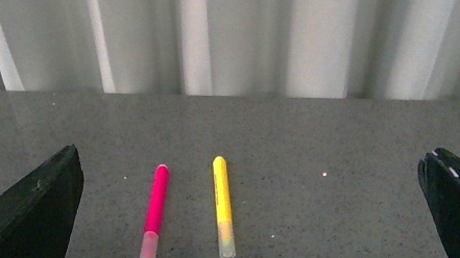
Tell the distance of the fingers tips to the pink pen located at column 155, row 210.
14 in.
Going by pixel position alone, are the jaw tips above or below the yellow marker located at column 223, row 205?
Above.
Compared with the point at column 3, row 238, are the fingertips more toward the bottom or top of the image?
Top.
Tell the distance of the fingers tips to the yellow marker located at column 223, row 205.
14 in.
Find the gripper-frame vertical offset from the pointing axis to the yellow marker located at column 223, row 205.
Down 11 in.
